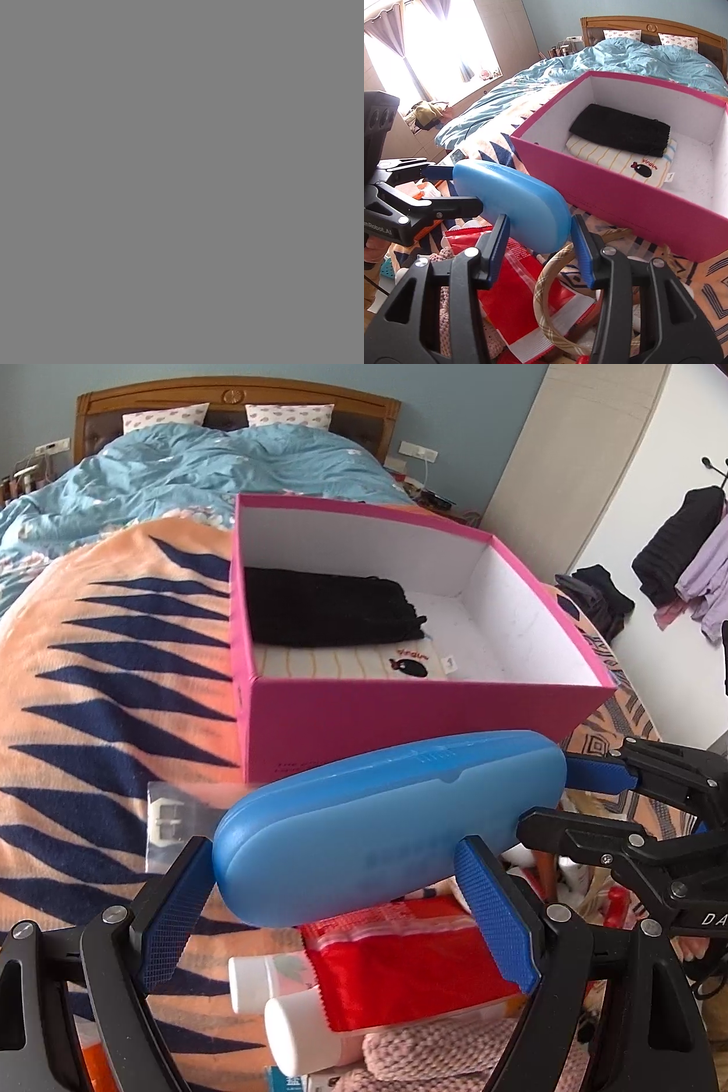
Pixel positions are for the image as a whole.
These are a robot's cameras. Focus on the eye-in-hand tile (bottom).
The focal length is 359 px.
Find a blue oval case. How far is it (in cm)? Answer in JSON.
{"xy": [382, 819], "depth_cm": 10.4}
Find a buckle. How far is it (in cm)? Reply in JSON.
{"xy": [172, 819], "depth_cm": 20.2}
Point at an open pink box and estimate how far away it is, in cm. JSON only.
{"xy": [393, 726], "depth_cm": 20.0}
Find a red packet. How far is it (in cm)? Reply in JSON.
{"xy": [411, 965], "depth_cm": 14.0}
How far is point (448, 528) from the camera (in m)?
0.330
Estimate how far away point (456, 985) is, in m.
0.129
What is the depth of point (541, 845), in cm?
12.0
